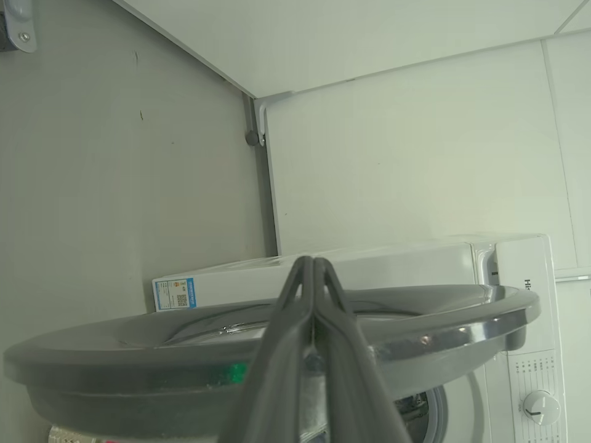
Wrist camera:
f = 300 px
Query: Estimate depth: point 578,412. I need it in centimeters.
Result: 72.1 cm
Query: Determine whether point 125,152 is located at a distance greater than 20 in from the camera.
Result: Yes
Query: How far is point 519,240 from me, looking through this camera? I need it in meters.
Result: 0.419 m
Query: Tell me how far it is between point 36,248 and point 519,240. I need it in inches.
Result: 30.2 in
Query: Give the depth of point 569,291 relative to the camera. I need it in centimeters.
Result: 74.7 cm
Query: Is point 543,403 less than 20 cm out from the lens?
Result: No
